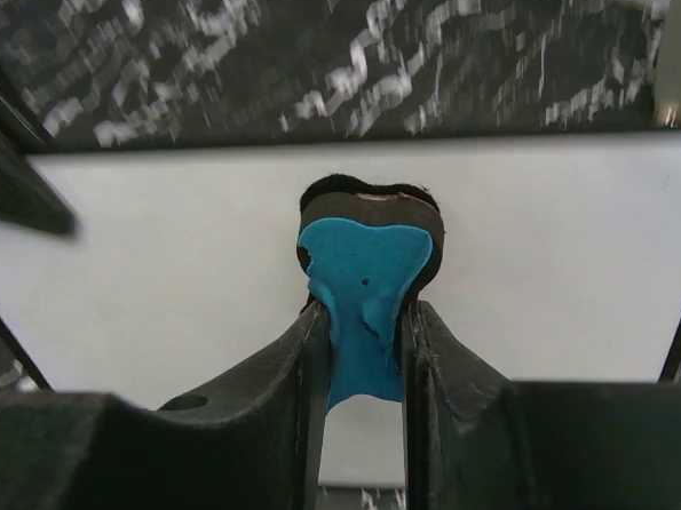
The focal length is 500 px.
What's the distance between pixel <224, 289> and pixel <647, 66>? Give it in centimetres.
Around 37.7 cm

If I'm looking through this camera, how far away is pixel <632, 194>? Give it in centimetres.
Around 15.1 cm

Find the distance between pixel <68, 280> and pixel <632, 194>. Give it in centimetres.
Around 21.5 cm

